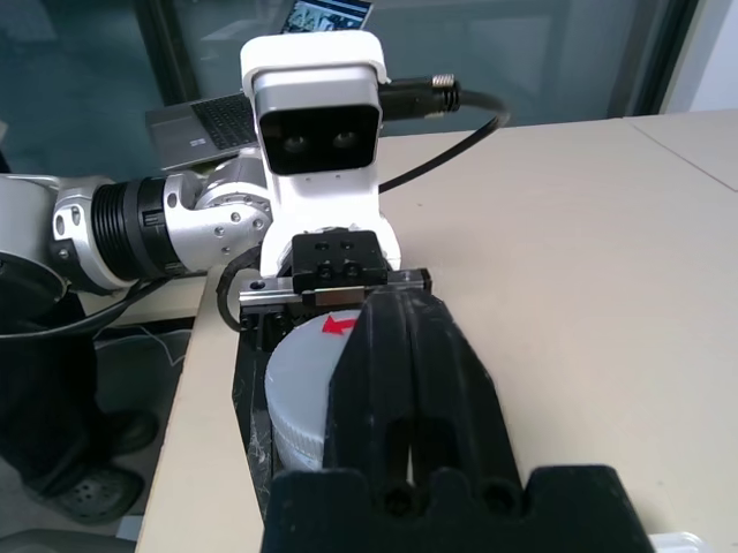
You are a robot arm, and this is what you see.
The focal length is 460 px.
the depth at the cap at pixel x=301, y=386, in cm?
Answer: Roughly 11.9 centimeters from the viewpoint.
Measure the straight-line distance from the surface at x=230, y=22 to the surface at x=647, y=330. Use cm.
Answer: Estimated: 132.7 centimeters.
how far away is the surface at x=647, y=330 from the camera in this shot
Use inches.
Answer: The camera is 14.6 inches from the surface at x=647, y=330.
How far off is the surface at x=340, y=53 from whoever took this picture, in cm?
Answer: Estimated at 16.7 centimeters.
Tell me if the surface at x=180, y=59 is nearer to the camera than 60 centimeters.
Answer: Nope.
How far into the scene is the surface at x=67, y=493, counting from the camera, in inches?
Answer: The camera is 38.6 inches from the surface at x=67, y=493.
